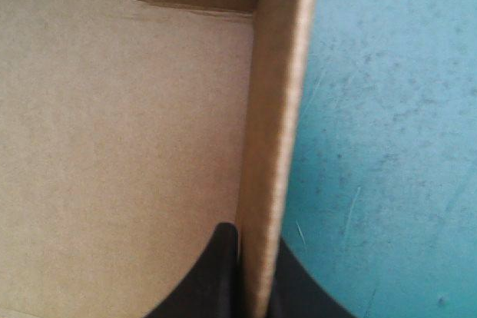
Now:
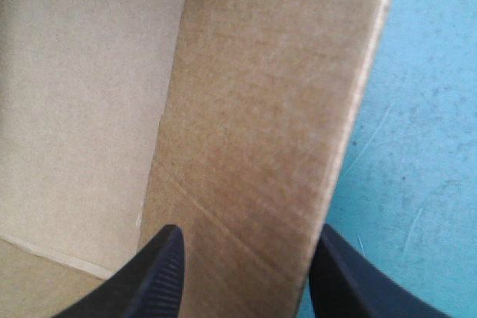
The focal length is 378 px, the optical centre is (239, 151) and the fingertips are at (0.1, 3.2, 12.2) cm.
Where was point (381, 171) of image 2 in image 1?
[315, 150]
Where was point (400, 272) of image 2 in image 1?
[342, 256]
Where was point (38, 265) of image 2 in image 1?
out of view
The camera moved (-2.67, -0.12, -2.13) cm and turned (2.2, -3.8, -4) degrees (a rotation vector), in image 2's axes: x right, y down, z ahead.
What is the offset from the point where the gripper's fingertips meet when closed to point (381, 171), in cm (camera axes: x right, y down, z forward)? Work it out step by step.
Same point in image 1: (315, 150)
Lens distortion: small
Without the rotation = (315, 150) rotated by (-2.2, 3.8, 4) degrees = (341, 171)
Disparity in x = 341 - 381 = -40 px
Pixels from centre = 341 - 239 = 102 px
Depth = (focal length * move right - pixels from centre * move ahead) / disparity = (378 * (-2.67) - 102 * (-2.13)) / (-40) = (-1009.26 - (-217.26)) / (-40) = -792 / (-40) = 19.8 cm
Right of the camera = (x - centre x) * depth / focal length = (381 - 239) * 19.8 / 378 = 7.4 cm
Down from the camera = (y - centre y) * depth / focal length = (171 - 151) * 19.8 / 378 = 1.0 cm
From the fingertips = (right, down, depth) - fingertips = (7.4, 1.0, 19.8) - (0.1, 3.2, 12.2) = (7.3, -2.2, 7.6) cm
Would the fingertips close on that exact spot? no
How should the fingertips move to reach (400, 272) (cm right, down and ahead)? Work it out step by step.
Same point in image 1: (342, 256)
Lens distortion: small
Without the rotation = (342, 256) rotated by (-2.2, 3.8, 4) degrees = (362, 282)
Disparity in x = 362 - 400 = -38 px
Pixels from centre = 362 - 239 = 123 px
Depth = (focal length * move right - pixels from centre * move ahead) / disparity = (378 * (-2.67) - 123 * (-2.13)) / (-38) = (-1009.26 - (-261.99)) / (-38) = -747.27 / (-38) = 19.7 cm
Right of the camera = (x - centre x) * depth / focal length = (400 - 239) * 19.7 / 378 = 8.4 cm
Down from the camera = (y - centre y) * depth / focal length = (272 - 151) * 19.7 / 378 = 6.3 cm
From the fingertips = (right, down, depth) - fingertips = (8.4, 6.3, 19.7) - (0.1, 3.2, 12.2) = (8.3, 3.1, 7.5) cm
Would the fingertips close on that exact spot? no
